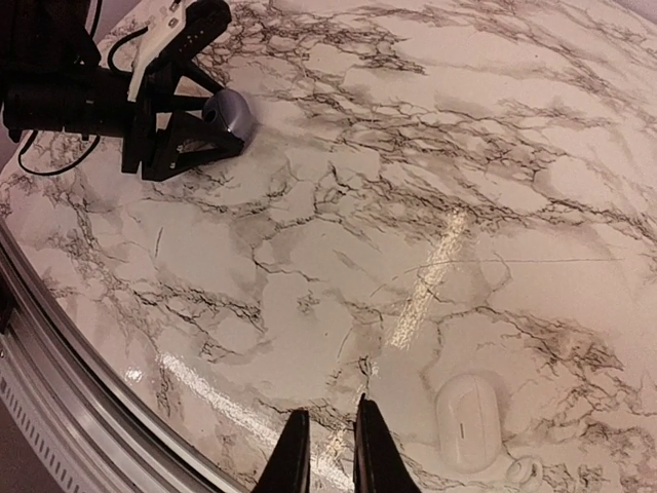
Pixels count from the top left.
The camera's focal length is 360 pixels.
Q: camera to the earbud distance pls
A: The camera is separated from the earbud by 182 mm.
Q: Before approaching the earbud, how far must I move horizontally and vertically to be lined up?
A: To line the gripper up with the earbud, it should move 143 mm to the right and 135 mm down.
